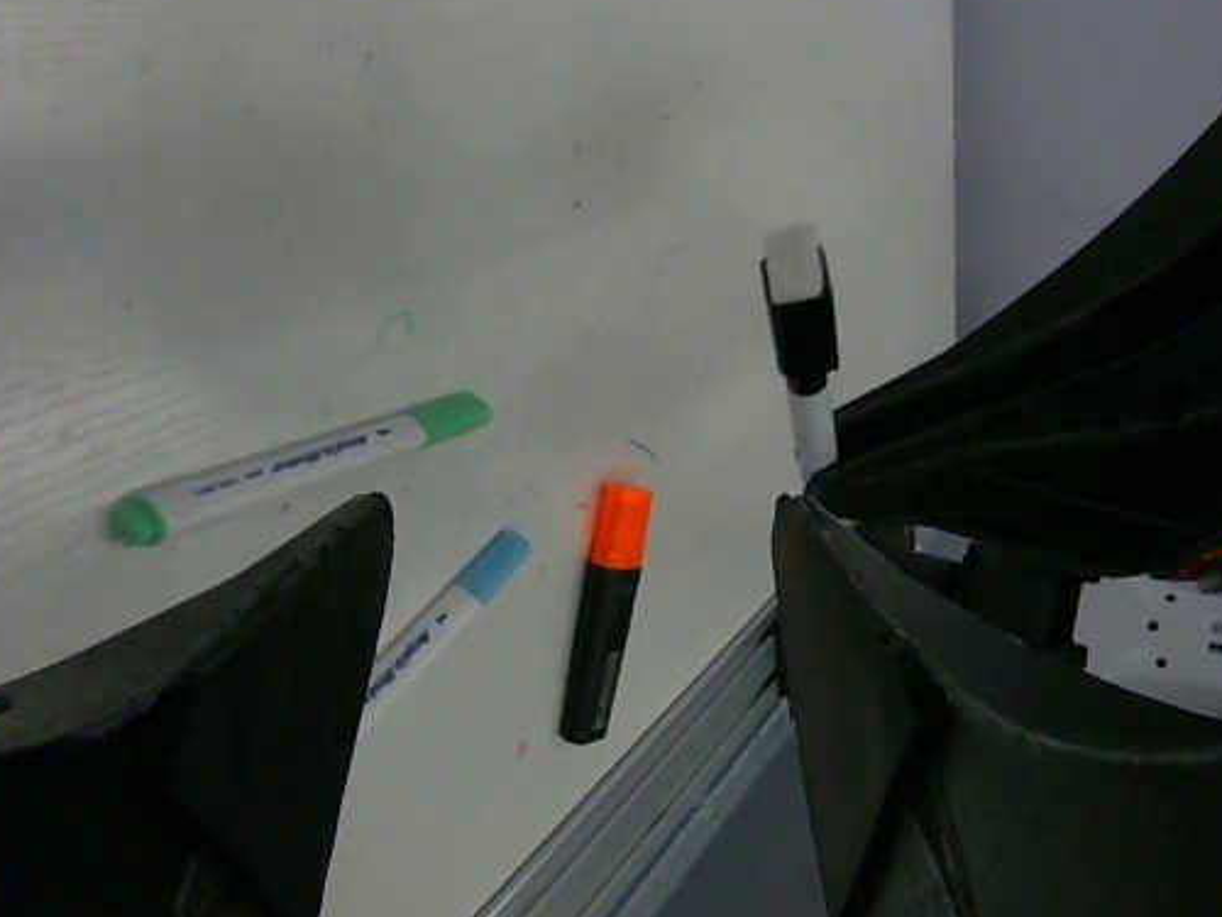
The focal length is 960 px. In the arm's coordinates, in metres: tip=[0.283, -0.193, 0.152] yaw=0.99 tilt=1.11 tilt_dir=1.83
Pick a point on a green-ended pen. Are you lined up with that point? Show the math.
Green-ended pen: at (194, 500)
Where the gripper would land if it went straight down: (129, 399)
Gap right in the picture ≈ 0.012 m
Gap up in the picture ≈ -0.027 m
Picture right, in the arm's axes = (cos(yaw), sin(yaw)) = (cos(0.99), sin(0.99)) = (0.549, 0.836)
Picture up, in the arm's axes = (-sin(yaw), cos(yaw)) = (-0.836, 0.549)
Move = gap right × picture right + gap up × picture up = 0.012 × (0.549, 0.836) + (-0.027) × (-0.836, 0.549) = (0.029, -0.005) m
New position = tip + move = (0.283, -0.193) + (0.029, -0.005) = (0.312, -0.198) m
Length of the move = √(0.029² + (-0.005)²) = 0.029 m
Lined up (within 0.02 m)? 0.029 ≥ 0.02, so no
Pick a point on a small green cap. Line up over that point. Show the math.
Small green cap: at (453, 414)
Where the gripper would land if it went straight down: (129, 399)
Gap right in the picture ≈ 0.102 m
Gap up in the picture ≈ -0.018 m
Picture right, in the arm's axes = (cos(yaw), sin(yaw)) = (cos(0.99), sin(0.99)) = (0.549, 0.836)
Picture up, in the arm's axes = (-sin(yaw), cos(yaw)) = (-0.836, 0.549)
Move = gap right × picture right + gap up × picture up = 0.102 × (0.549, 0.836) + (-0.018) × (-0.836, 0.549) = (0.071, 0.075) m
New position = tip + move = (0.283, -0.193) + (0.071, 0.075) = (0.354, -0.118) m
Length of the move = √(0.071² + 0.075²) = 0.103 m
Lined up already (within 0.02 m)? 0.103 ≥ 0.02, so no
